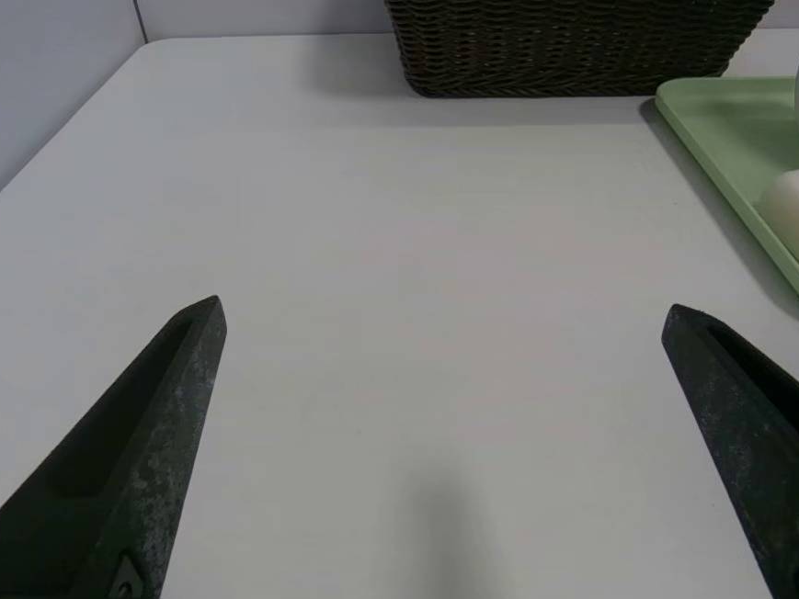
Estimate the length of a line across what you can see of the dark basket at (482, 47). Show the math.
Physical span ≈ 24.1 cm
Edge pixels: (399, 48), (736, 48)
Span in pixels = 736 − 399 = 337 px
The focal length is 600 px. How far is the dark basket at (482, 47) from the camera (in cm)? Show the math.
Distance = focal length × physical span / span in pixels = 600 × 24.1 / 337 = 42.9 cm
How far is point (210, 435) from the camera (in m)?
0.221
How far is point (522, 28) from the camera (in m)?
0.401
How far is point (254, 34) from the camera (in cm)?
57.1
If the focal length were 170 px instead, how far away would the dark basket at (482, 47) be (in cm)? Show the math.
Distance = focal length × physical span / span in pixels = 170 × 24.1 / 337 = 12.2 cm
